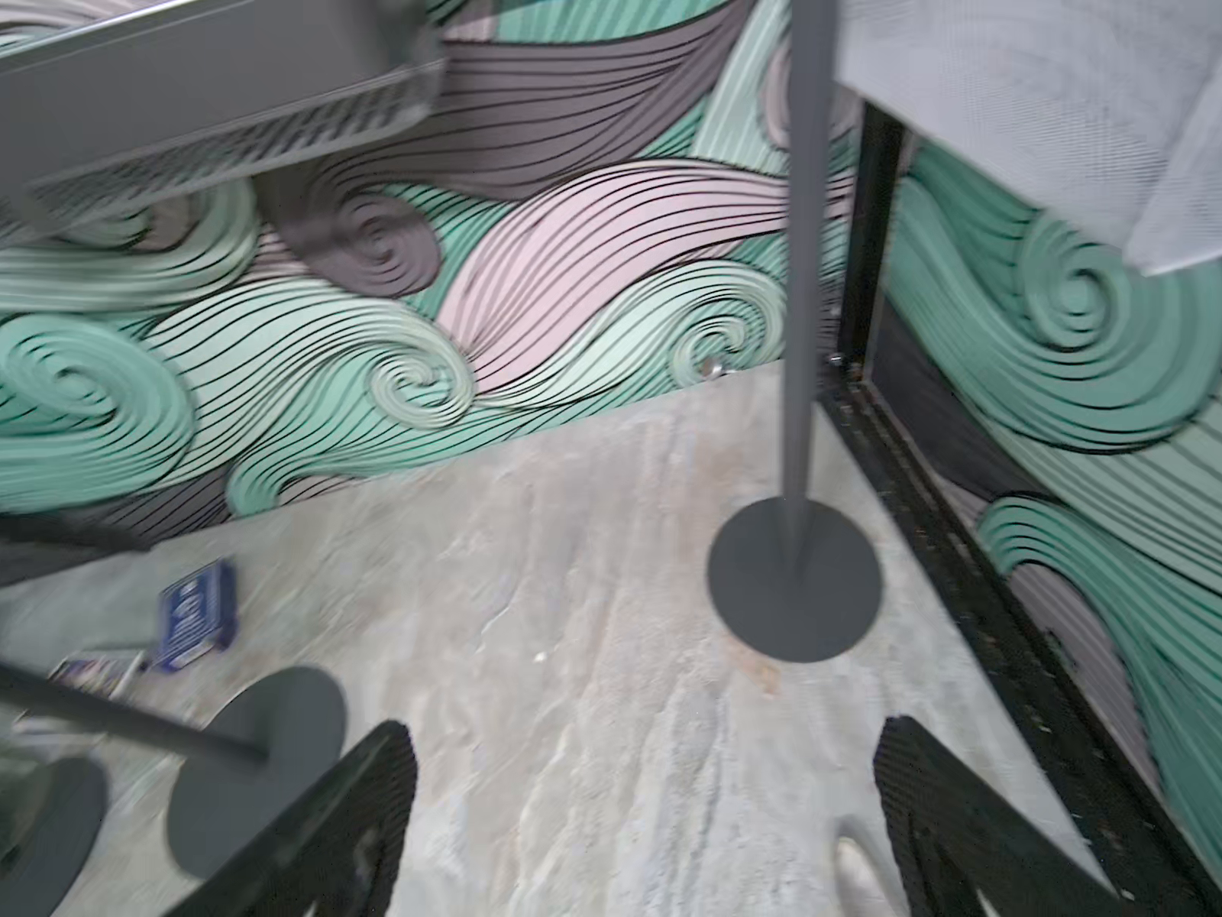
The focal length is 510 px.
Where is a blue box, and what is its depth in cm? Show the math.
Pixel: (195, 603)
Endpoints: (160, 615), (235, 615)
Apparent size = 235 - 160 = 75 px
True size ~ 7.3 cm
Distance = focal length * true size / apparent size = 510 * 7.3 / 75 = 49.6 cm
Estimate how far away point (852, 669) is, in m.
0.384
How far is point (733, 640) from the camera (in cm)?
41.1
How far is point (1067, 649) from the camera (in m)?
0.360
